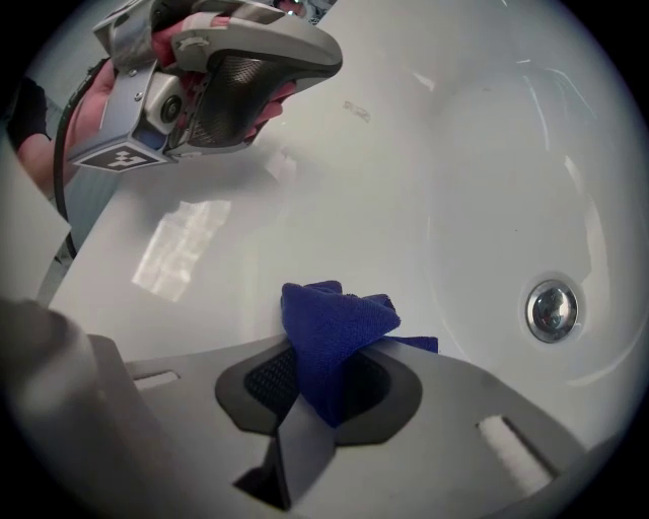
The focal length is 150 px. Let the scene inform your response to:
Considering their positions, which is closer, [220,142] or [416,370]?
[416,370]

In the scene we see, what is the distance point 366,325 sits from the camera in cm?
8.0

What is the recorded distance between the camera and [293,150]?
0.609ft

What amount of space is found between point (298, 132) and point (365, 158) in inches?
4.50

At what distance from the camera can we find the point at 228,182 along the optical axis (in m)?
0.154

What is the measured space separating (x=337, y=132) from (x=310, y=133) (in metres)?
0.048

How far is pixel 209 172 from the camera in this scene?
5.77 inches

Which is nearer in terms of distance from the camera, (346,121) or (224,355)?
(224,355)

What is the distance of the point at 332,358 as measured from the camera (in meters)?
0.073

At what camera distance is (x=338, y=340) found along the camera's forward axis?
0.248 feet

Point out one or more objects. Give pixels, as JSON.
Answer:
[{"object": "round metal drain", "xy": [552, 309]}]

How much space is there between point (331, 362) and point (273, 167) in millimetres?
211

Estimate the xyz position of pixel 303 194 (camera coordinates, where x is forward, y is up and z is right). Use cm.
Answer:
(18.3, 8.0, -2.6)

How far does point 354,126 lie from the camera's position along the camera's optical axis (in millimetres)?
226

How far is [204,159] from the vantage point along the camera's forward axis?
144 mm

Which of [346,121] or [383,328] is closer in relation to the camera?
[383,328]

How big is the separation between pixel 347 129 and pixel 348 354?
12.43 inches

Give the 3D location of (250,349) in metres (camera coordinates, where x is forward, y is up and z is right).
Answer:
(0.073, -0.051, -0.041)
